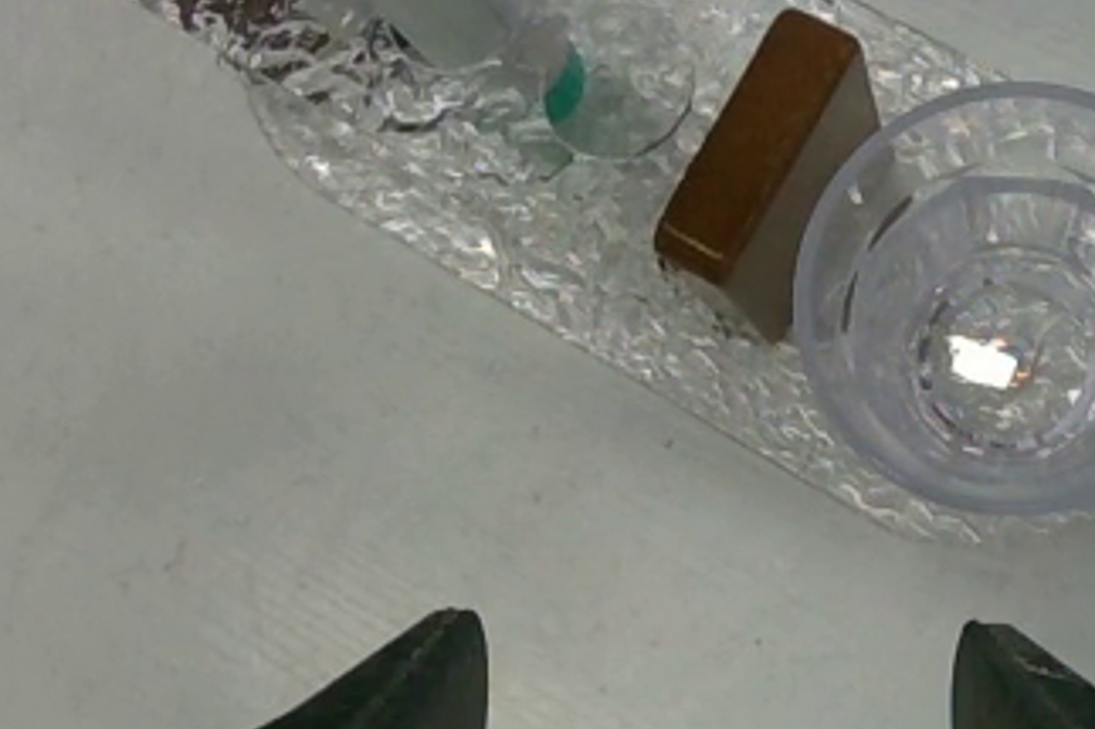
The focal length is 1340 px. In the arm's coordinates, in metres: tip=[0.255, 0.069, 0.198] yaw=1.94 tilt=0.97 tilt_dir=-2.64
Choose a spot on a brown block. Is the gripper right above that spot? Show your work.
Brown block: pixel (794, 116)
Where the gripper would land: (869, 621)
Error right in the image ~ -0.007 m
Error up in the image ~ 0.104 m
Image right, in the arm's axes = (cos(yaw), sin(yaw)) = (cos(1.94), sin(1.94)) = (-0.361, 0.933)
Image up, in the arm's axes = (-sin(yaw), cos(yaw)) = (-0.933, -0.361)
Move = error right * image right + error up * image up = -0.007 * (-0.361, 0.933) + 0.104 * (-0.933, -0.361) = (-0.095, -0.044) m
Target = tip + move = (0.255, 0.069) + (-0.095, -0.044) = (0.160, 0.025) m
Length of the move = sqrt((-0.095)**2 + (-0.044)**2) = 0.105 m
Lined up (within 0.02 m)? 0.105 >= 0.02, so no
